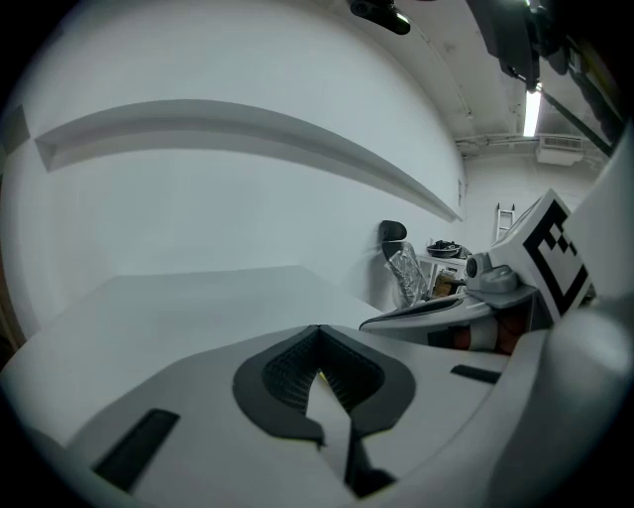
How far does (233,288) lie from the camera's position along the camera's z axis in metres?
0.494

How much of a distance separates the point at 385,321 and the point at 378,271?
4.103ft

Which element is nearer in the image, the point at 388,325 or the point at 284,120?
the point at 388,325

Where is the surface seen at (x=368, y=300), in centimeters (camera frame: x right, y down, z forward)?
(45.0, 41.4, 125.3)

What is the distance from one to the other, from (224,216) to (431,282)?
266.5 cm

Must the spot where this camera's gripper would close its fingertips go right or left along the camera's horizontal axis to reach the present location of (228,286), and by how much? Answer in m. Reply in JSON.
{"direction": "left", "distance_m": 0.339}

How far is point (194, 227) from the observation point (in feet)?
1.830

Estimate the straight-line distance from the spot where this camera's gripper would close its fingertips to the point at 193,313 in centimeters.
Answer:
41.6

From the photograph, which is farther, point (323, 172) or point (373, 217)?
point (373, 217)

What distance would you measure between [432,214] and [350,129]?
1.728m

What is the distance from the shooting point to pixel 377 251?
1.199 m

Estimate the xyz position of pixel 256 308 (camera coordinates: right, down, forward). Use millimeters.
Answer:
(-175, 157, 397)

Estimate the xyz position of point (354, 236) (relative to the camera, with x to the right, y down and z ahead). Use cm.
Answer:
(26.2, -11.9, 103.6)

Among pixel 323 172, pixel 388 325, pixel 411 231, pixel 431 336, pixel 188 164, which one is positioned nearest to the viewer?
pixel 431 336

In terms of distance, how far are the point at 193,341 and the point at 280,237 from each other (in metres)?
0.611

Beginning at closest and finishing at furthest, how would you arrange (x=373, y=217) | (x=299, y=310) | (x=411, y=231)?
(x=299, y=310) → (x=373, y=217) → (x=411, y=231)

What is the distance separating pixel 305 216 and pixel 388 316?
2.515 feet

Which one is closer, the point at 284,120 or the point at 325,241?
the point at 284,120

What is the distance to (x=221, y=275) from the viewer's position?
0.597m

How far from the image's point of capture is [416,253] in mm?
1597

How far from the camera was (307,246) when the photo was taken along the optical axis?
867 mm

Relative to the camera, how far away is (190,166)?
0.494 metres

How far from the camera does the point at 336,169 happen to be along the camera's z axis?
87.1 centimetres

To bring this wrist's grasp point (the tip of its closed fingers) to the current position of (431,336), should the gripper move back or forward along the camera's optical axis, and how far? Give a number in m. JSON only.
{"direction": "back", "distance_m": 0.034}

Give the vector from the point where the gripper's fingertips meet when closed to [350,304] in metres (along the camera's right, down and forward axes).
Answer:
(0.096, 0.106, 0.341)

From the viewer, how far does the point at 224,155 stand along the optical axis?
56.0cm

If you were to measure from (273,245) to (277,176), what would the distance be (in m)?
0.364
